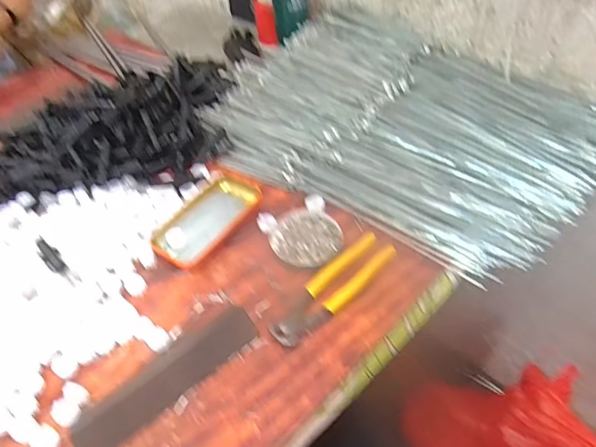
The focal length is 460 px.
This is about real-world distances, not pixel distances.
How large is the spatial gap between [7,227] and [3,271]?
81 mm

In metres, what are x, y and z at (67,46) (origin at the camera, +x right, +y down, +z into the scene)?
(-0.498, -0.384, 0.950)

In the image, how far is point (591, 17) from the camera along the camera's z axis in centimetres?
55.9

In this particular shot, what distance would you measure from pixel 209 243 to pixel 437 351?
0.880 meters

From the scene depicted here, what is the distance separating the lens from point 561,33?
59.4 cm

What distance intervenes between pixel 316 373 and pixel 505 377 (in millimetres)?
855

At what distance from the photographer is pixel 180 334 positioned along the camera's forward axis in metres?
0.476

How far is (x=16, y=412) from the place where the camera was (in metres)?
0.421

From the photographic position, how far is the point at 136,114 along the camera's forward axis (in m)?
0.649

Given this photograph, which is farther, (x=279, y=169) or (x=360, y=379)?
(x=279, y=169)

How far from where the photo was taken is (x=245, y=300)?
49.8 centimetres

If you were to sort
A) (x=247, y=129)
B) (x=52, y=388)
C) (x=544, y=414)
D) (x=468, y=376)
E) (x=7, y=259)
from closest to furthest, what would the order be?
(x=52, y=388)
(x=7, y=259)
(x=247, y=129)
(x=544, y=414)
(x=468, y=376)

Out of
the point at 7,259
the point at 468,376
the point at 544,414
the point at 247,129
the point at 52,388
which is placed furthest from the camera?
the point at 468,376

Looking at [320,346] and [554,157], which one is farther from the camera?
[554,157]

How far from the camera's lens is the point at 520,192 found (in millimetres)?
540

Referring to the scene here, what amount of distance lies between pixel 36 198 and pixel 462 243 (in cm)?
55.9

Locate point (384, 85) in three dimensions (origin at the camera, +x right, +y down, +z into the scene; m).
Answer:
(0.119, -0.191, 0.642)

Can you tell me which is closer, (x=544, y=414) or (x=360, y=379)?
(x=360, y=379)

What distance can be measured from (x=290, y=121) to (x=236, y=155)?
0.303 ft

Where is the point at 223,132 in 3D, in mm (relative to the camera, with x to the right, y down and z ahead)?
(-112, -138, 680)

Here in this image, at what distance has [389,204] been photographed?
560 mm

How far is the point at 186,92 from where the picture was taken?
728 millimetres

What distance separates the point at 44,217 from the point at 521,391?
0.852m
